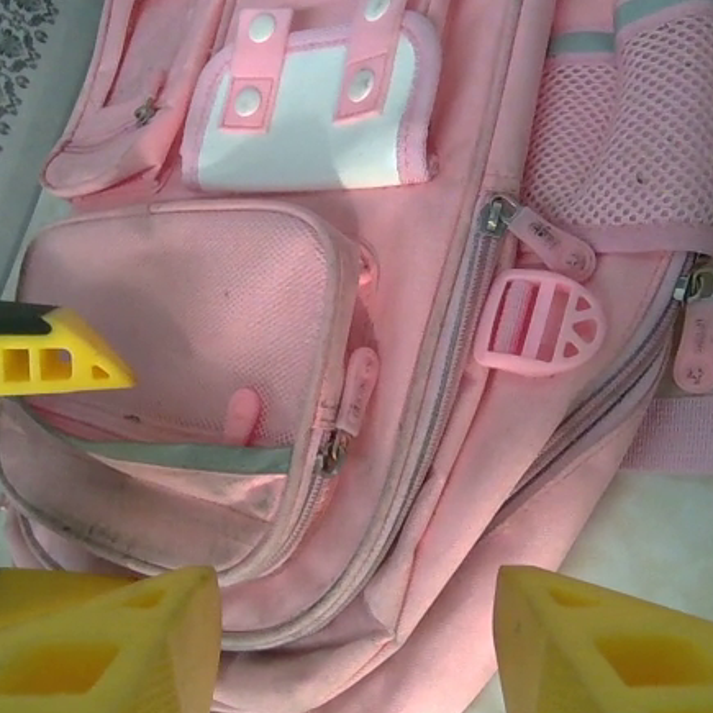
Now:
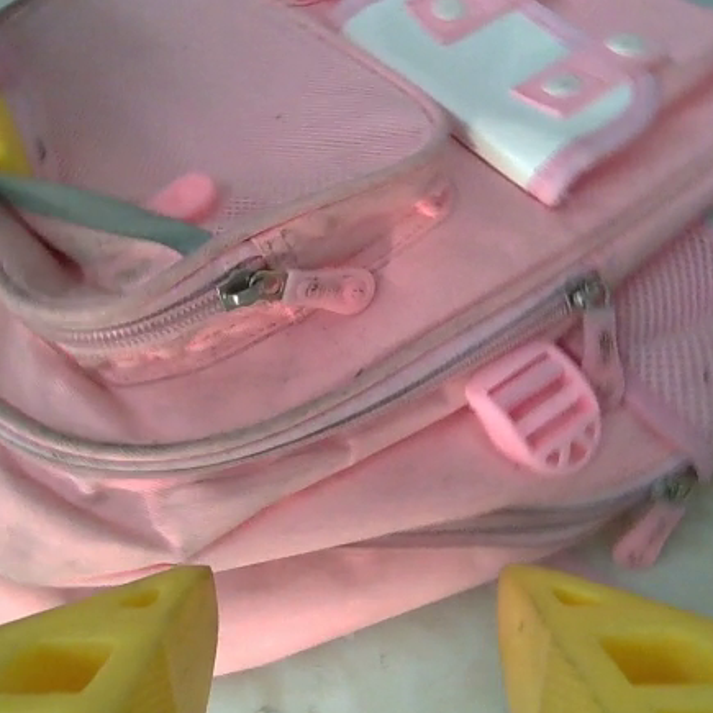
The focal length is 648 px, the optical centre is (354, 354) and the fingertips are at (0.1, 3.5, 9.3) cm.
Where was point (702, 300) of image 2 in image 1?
[598, 115]
